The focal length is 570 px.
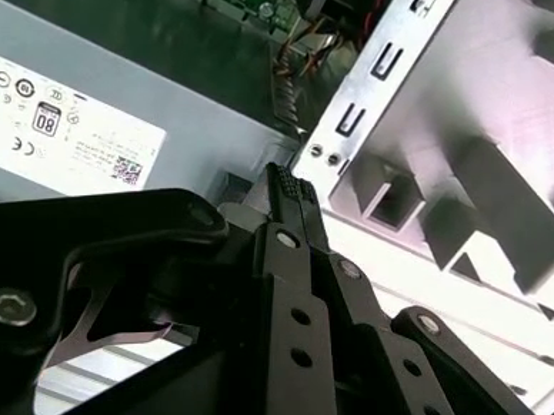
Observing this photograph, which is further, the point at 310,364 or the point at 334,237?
the point at 334,237

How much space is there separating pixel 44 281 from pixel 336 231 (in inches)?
13.72

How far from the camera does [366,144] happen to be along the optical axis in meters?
0.380

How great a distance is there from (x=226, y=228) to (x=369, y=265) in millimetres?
326

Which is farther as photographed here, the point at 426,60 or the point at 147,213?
the point at 426,60

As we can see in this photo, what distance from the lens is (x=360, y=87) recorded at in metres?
0.188

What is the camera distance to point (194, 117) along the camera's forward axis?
20.7cm

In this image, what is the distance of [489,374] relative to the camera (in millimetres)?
110

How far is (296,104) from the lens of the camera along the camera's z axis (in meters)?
0.244

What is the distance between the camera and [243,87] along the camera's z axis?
0.233 m

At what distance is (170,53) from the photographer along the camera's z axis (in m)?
0.224

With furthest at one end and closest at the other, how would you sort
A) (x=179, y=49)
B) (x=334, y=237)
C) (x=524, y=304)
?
1. (x=524, y=304)
2. (x=334, y=237)
3. (x=179, y=49)

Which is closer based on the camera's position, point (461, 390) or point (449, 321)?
point (461, 390)

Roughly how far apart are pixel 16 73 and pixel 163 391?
161 millimetres

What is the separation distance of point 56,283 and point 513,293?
0.425m

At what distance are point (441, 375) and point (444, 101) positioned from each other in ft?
0.937

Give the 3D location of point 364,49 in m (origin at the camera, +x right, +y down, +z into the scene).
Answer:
(0.027, -0.050, 0.182)

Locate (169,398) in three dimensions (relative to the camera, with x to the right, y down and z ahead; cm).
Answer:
(-1.5, 2.6, 7.4)

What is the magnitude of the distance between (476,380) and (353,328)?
0.025 m

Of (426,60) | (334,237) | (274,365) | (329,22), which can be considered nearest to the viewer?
(274,365)

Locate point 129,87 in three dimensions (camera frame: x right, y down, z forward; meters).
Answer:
(-0.053, -0.043, 0.201)

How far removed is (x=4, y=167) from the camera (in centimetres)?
21.3

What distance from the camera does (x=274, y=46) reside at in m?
0.325
